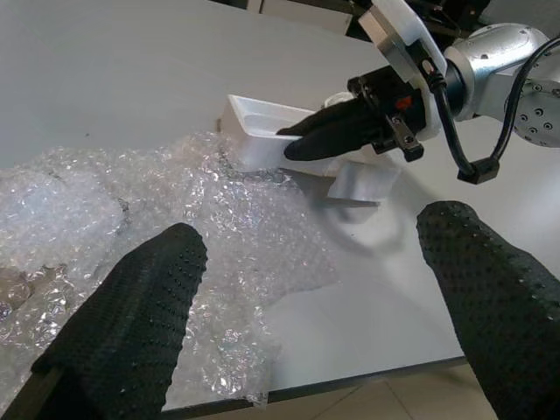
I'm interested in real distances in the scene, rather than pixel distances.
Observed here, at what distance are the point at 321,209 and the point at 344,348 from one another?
0.114m

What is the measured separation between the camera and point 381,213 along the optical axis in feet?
1.012

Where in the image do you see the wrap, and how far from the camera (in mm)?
(218, 236), 220 mm

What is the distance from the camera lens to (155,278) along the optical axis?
0.232 feet

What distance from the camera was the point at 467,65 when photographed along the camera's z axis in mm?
260

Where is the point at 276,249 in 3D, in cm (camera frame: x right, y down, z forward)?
(-0.3, 2.6, 23.5)

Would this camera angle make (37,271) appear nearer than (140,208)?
Yes

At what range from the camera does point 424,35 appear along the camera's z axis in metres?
0.223

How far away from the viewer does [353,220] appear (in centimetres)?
29.0

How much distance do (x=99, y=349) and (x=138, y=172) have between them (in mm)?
197

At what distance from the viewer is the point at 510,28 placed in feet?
0.903

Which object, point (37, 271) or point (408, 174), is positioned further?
point (408, 174)

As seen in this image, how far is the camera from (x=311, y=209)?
28.1 centimetres

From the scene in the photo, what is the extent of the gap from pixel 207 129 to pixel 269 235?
130mm

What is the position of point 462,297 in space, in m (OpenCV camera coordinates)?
(0.041, 0.020, 0.080)

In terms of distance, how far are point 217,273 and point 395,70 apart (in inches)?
7.05

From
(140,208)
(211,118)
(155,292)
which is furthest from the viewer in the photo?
(211,118)

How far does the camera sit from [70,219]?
17.2 centimetres
